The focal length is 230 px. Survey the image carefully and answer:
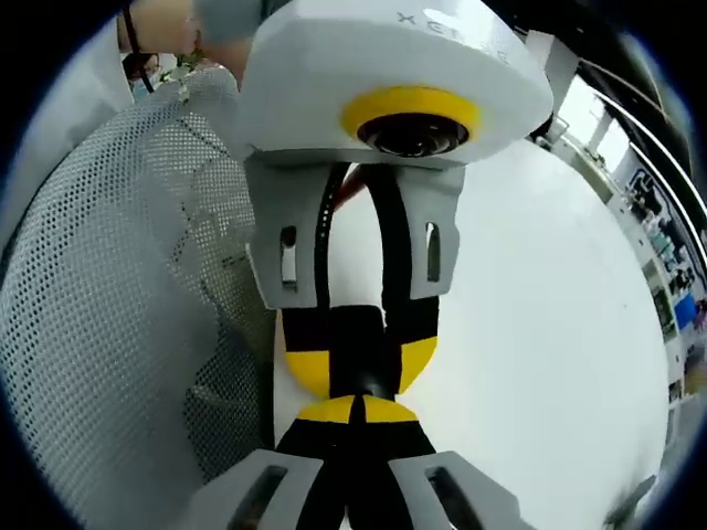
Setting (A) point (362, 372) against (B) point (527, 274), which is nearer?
(A) point (362, 372)

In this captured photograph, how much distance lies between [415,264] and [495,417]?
0.484ft

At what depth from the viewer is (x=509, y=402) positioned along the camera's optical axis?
0.475 ft

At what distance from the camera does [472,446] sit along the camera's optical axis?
12.7 cm

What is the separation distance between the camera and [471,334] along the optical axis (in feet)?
0.571

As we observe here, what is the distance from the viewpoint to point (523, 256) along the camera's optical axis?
229 millimetres

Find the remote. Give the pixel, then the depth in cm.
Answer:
(356, 337), 15.2 cm

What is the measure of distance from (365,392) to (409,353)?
0.039 m

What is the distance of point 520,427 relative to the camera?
0.132 metres

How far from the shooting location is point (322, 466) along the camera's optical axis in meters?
0.051

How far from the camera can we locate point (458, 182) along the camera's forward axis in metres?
0.091

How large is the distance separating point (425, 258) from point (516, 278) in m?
0.177

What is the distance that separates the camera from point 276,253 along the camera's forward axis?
0.095 metres

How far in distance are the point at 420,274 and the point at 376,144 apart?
0.250 ft

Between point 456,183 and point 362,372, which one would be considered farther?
point 362,372

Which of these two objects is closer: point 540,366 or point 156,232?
point 156,232

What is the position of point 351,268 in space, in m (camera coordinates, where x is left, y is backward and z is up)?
(0.002, -0.194, 0.010)

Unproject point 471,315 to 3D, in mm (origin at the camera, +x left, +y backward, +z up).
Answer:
(-101, -183, -29)

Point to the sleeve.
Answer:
(111,276)
